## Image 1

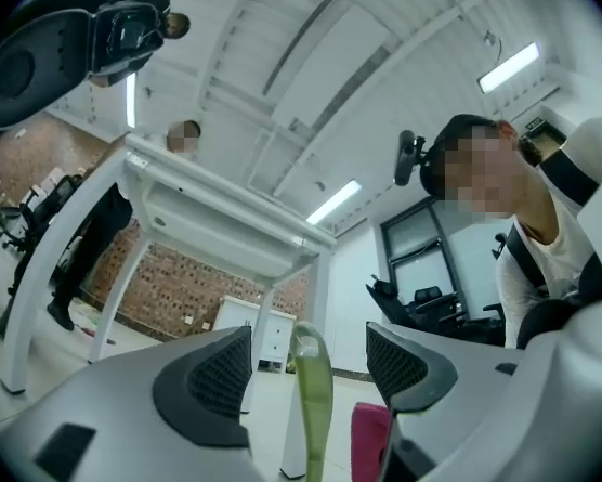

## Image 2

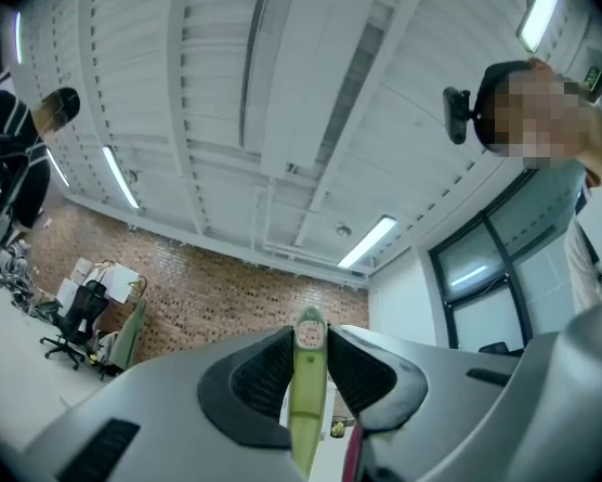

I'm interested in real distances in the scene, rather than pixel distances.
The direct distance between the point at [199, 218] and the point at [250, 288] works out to 150 centimeters.
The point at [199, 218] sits 256 centimeters from the camera.
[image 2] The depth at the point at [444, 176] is 147 centimeters.
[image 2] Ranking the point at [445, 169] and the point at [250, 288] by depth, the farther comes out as the point at [250, 288].
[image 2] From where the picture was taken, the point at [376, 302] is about 272 centimeters away.
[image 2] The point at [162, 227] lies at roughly 264 centimeters from the camera.
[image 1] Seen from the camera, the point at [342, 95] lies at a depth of 163 centimeters.
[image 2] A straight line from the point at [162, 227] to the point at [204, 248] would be 103 centimeters long.
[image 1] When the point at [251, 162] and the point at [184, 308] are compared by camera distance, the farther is the point at [251, 162].
